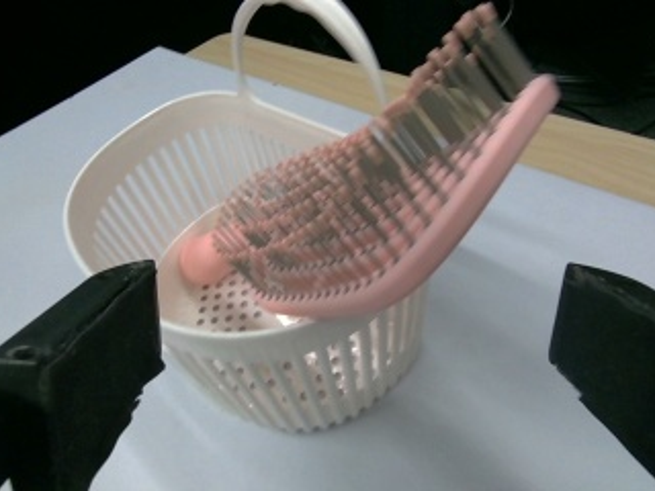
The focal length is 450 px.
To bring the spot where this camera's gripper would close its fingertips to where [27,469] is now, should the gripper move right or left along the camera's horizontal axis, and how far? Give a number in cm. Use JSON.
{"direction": "left", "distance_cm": 4.4}

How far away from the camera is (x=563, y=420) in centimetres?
19.8

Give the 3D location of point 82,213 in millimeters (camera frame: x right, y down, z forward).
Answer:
(-106, -14, 188)

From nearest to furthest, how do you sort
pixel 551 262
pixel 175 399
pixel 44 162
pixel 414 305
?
pixel 414 305 < pixel 175 399 < pixel 551 262 < pixel 44 162

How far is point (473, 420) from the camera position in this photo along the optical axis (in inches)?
7.99

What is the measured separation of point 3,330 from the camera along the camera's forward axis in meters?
0.275

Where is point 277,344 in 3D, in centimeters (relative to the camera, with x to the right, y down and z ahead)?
(-1.5, 3.0, 13.5)

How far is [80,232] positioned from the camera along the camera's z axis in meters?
0.180

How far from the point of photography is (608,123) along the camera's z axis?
1322 mm

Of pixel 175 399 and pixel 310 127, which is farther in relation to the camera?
pixel 175 399

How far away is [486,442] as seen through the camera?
0.644 ft

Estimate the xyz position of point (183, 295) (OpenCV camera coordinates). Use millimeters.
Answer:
(-85, 29, 258)

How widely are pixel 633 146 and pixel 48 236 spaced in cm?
44.2

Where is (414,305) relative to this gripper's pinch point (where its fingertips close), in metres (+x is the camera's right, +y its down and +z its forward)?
(0.029, 0.017, 0.061)

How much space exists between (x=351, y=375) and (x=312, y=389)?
16 mm

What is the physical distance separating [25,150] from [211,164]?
279mm

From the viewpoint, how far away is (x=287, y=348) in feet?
0.456

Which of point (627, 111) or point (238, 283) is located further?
point (627, 111)

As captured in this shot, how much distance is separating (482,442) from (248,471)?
0.105 meters

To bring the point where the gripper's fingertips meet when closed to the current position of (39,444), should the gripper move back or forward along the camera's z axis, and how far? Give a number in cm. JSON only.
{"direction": "back", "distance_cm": 5.6}

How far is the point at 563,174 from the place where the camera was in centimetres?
32.1

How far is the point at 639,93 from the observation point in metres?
1.385

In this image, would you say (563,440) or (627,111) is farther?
(627,111)

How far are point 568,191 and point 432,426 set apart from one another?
176 mm

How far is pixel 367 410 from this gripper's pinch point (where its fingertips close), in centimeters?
12.4

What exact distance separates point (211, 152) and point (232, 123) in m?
0.025

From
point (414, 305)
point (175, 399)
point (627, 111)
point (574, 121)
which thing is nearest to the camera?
point (414, 305)
